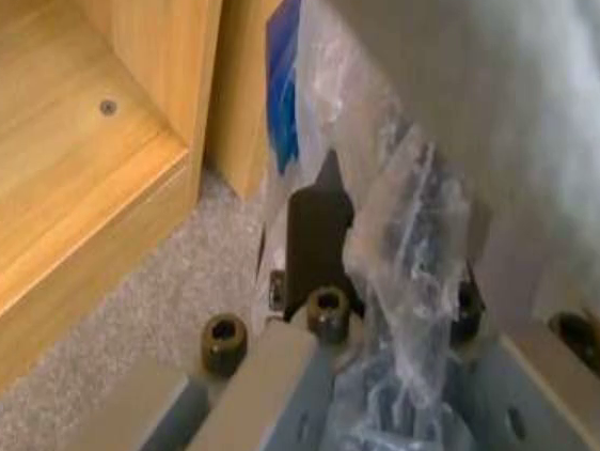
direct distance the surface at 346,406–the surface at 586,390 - 1.6 inches.
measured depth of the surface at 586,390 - 3.1 inches.
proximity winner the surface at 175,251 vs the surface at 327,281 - The surface at 327,281.
